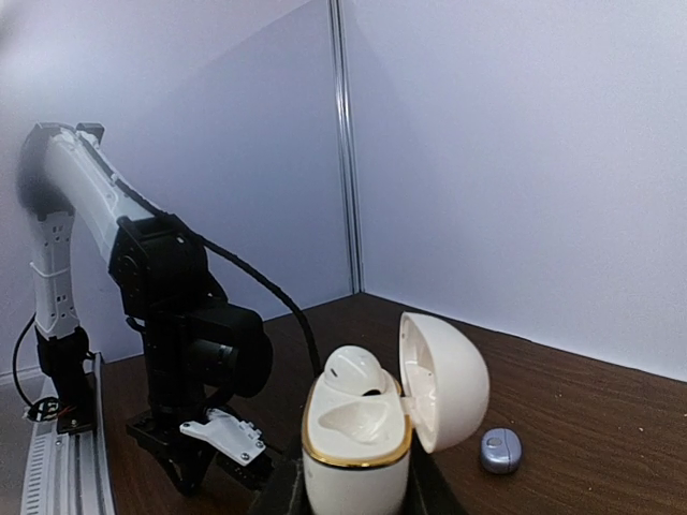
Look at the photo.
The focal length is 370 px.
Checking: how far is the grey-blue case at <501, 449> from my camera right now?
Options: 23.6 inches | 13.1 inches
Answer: 13.1 inches
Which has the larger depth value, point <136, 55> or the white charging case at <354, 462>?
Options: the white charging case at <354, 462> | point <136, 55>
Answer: point <136, 55>
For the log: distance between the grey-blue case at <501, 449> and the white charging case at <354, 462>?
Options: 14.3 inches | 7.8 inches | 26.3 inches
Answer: 14.3 inches
